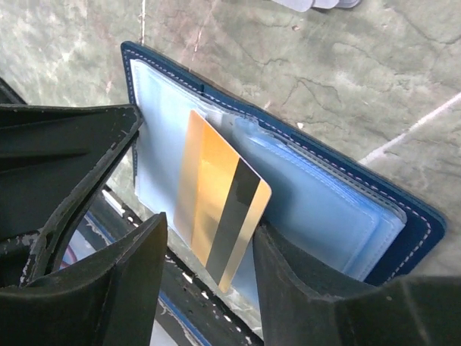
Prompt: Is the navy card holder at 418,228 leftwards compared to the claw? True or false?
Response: False.

